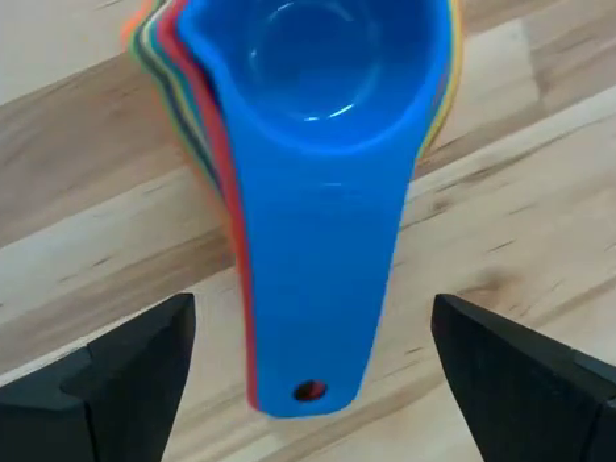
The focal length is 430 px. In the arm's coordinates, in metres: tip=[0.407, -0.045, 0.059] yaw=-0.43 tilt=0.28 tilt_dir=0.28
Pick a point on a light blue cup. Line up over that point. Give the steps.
Light blue cup: pixel (334, 157)
Where the gripper would land: (315, 310)
Gap right in the picture ≈ 0.001 m
Gap up in the picture ≈ 0.039 m
Picture right, in the arm's axes = (cos(yaw), sin(yaw)) = (cos(-0.43), sin(-0.43)) = (0.909, -0.417)
Picture up, in the arm's axes = (-sin(yaw), cos(yaw)) = (0.417, 0.909)
Move = gap right * picture right + gap up * picture up = 0.001 * (0.909, -0.417) + 0.039 * (0.417, 0.909) = (0.017, 0.035) m
Goal = tip + move = (0.407, -0.045) + (0.017, 0.035) = (0.424, -0.010) m
Length of the move = sqrt(0.017^2 + 0.035^2) = 0.039 m
Already lined up (within 0.02 m)? 0.039 >= 0.02, so no
